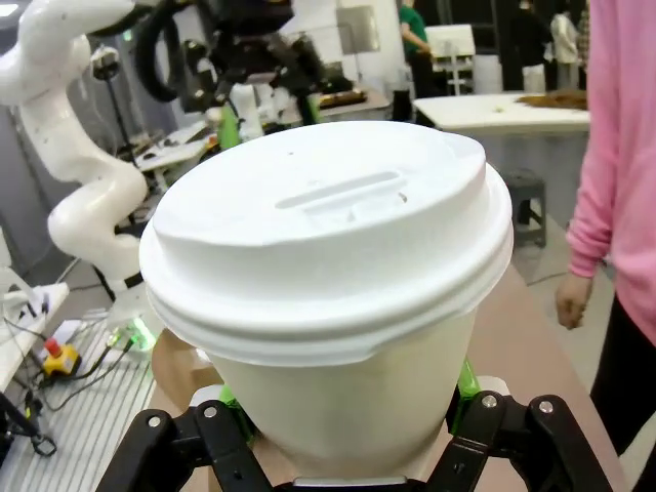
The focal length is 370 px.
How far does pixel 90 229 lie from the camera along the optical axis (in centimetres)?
60.7

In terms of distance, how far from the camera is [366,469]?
10.1 centimetres

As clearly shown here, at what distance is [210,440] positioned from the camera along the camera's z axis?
0.085 metres

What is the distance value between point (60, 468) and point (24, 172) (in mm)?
3393

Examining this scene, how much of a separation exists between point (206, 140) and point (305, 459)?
2.485 m

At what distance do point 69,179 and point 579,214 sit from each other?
0.932 m

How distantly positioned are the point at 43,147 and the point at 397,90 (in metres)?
5.140

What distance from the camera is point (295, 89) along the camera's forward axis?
344 millimetres

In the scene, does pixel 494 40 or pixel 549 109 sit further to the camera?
pixel 494 40

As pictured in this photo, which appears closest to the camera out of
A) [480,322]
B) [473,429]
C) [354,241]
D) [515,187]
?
[354,241]

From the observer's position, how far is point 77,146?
59.8cm

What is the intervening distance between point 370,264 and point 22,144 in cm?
399.5

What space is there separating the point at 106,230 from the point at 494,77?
4.633m

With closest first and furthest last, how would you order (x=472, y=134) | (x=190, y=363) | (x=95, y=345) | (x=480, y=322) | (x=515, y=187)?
(x=190, y=363) → (x=480, y=322) → (x=95, y=345) → (x=472, y=134) → (x=515, y=187)

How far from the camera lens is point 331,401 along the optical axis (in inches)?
2.93

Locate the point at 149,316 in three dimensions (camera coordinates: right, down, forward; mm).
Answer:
(-406, 140, 771)

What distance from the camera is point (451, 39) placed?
407.3 cm

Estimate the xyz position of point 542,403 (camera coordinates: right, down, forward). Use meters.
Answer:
(0.060, 0.041, 0.086)

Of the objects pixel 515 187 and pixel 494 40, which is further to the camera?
pixel 494 40

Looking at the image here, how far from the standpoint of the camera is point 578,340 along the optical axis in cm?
137.1

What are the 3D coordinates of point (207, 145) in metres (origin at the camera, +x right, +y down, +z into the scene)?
(-0.769, -0.695, 2.222)

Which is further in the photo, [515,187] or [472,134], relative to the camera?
[515,187]

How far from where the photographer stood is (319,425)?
0.271 feet
